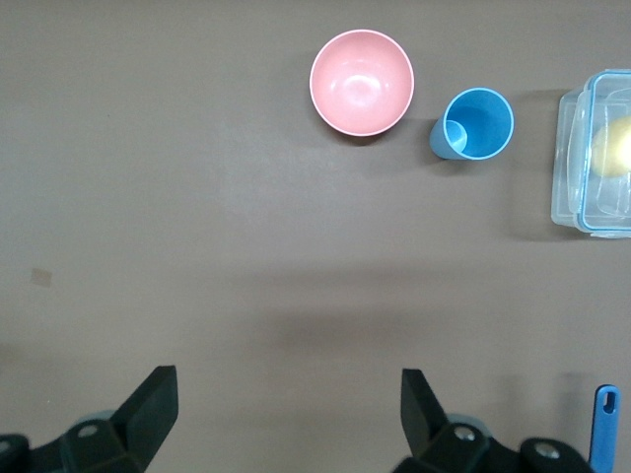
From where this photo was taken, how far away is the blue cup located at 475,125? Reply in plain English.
Looks like 510 millimetres.
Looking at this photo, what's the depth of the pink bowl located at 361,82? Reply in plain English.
Close to 528 millimetres.
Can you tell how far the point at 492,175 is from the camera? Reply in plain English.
Roughly 552 millimetres.
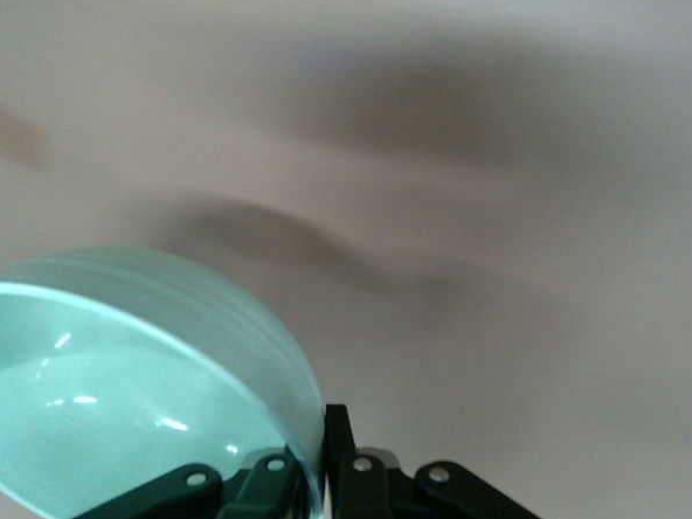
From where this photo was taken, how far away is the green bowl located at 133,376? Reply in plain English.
Looks like 171 millimetres.
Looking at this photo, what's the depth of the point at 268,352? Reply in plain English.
Close to 123 millimetres.
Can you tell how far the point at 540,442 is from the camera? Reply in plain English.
Roughly 220 millimetres.
